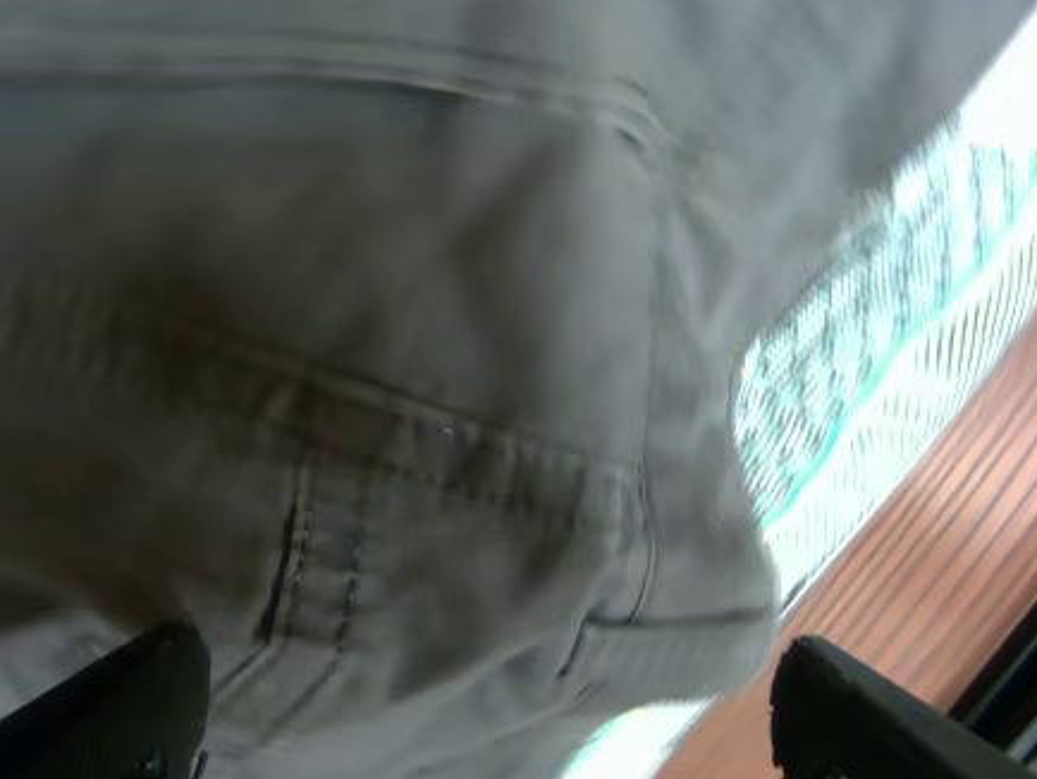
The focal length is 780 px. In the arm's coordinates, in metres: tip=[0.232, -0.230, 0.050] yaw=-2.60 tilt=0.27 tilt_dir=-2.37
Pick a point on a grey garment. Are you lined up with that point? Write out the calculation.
Grey garment: pixel (268, 259)
Where the gripper would land: (455, 568)
Offset right in the picture ≈ -0.023 m
Offset up in the picture ≈ 0.044 m
Picture right, in the arm's axes = (cos(yaw), sin(yaw)) = (cos(-2.60), sin(-2.60)) = (-0.857, -0.516)
Picture up, in the arm's axes = (-sin(yaw), cos(yaw)) = (0.516, -0.857)
Move = offset right × picture right + offset up × picture up = -0.023 × (-0.857, -0.516) + 0.044 × (0.516, -0.857) = (0.042, -0.026) m
Target = tip + move = (0.232, -0.230) + (0.042, -0.026) = (0.274, -0.256) m
Length of the move = √(0.042² + (-0.026)²) = 0.049 m
Lined up (within 0.02 m)? 0.049 ≥ 0.02, so no
